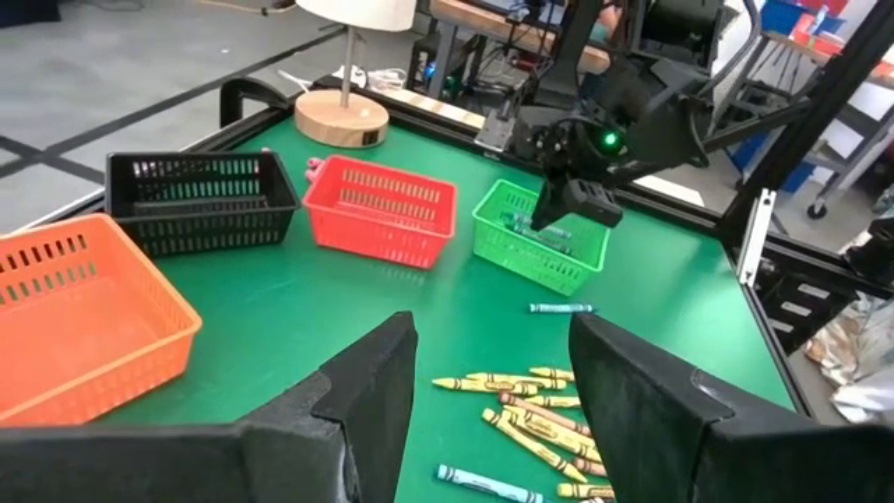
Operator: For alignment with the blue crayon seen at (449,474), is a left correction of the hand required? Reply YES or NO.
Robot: YES.
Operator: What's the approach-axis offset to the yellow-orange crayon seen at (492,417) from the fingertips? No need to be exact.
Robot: 8 inches.
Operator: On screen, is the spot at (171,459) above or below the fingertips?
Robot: The spot at (171,459) appears below the fingertips in the picture.
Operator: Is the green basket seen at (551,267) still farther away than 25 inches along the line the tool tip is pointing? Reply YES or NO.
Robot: NO.
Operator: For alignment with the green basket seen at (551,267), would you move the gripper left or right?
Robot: Right.
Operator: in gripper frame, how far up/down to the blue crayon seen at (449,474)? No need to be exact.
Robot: In the gripper's frame, the vertical correction needed to align with the blue crayon seen at (449,474) is 8 inches down.
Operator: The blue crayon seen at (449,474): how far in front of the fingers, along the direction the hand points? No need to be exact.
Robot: 6 inches.
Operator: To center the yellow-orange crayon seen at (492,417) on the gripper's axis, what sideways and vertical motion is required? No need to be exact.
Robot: It's 1 inch right and 8 inches down.
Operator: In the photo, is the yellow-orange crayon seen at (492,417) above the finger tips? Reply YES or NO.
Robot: NO.
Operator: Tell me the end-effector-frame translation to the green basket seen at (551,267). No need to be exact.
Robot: Shift 4 inches right, 5 inches down and 15 inches forward.
